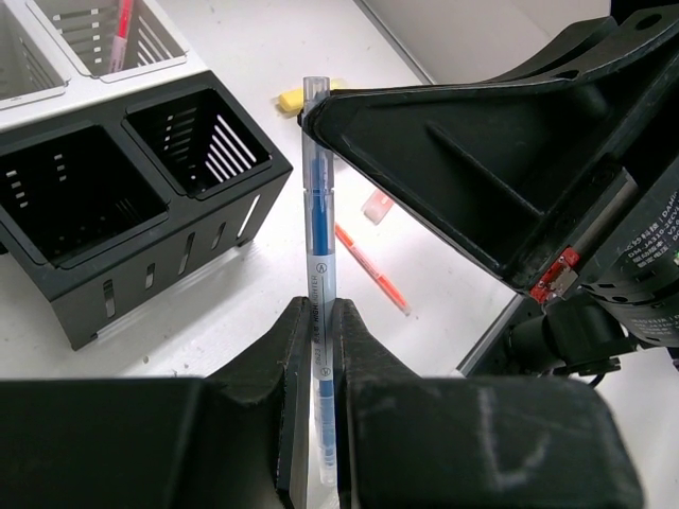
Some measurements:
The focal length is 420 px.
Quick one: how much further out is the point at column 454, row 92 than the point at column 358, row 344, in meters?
Depth difference is 0.025 meters.

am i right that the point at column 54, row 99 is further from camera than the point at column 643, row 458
no

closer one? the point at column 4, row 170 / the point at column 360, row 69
The point at column 4, row 170 is closer to the camera.

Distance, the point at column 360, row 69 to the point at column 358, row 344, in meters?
Straight line: 0.607 meters.

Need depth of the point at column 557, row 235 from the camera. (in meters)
Close to 0.131 meters.

